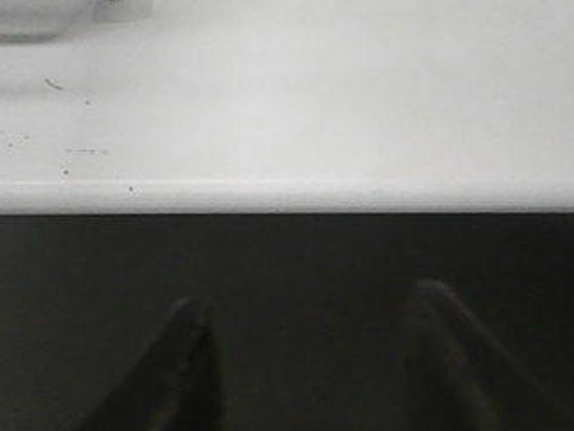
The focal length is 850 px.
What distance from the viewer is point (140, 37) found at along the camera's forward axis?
0.430m

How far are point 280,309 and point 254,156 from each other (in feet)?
2.101

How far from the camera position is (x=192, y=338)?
0.101 meters

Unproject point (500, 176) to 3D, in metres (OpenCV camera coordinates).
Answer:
(0.097, -0.018, 0.385)

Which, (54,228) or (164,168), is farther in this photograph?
(54,228)

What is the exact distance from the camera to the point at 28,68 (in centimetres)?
42.7

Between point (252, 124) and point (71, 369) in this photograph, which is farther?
point (71, 369)

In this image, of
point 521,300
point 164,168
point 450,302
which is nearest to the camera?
point 450,302

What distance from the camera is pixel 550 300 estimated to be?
98.4cm

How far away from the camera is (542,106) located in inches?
15.64

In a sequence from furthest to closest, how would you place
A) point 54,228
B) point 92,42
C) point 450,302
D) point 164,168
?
1. point 54,228
2. point 92,42
3. point 164,168
4. point 450,302

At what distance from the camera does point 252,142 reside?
1.317ft

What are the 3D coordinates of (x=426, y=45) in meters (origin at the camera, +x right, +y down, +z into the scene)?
(0.070, -0.084, 0.416)

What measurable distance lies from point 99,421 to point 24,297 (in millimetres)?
967

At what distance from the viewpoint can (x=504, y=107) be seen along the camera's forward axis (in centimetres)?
39.8

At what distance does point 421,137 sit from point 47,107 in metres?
0.183

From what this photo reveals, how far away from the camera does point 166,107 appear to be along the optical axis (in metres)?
0.412

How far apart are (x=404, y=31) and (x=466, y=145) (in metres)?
0.070

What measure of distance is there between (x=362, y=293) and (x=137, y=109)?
0.635 metres

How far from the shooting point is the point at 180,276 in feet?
3.131

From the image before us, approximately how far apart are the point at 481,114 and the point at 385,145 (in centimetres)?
4.9

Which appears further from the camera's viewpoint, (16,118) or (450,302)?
(16,118)

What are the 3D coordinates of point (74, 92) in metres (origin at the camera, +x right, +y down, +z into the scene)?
(-0.105, -0.061, 0.419)
